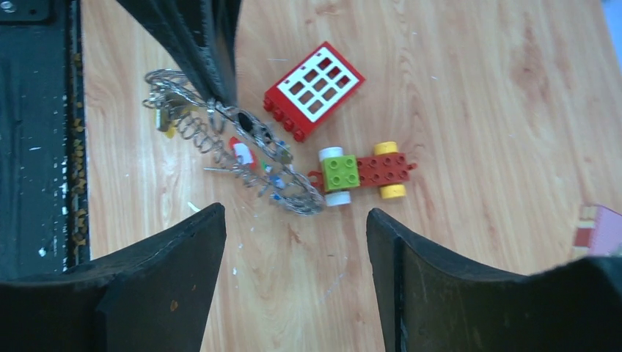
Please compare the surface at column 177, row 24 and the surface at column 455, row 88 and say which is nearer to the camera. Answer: the surface at column 177, row 24
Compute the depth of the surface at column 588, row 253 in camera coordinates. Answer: around 14.7 in
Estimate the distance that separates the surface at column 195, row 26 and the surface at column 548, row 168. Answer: around 18.2 in
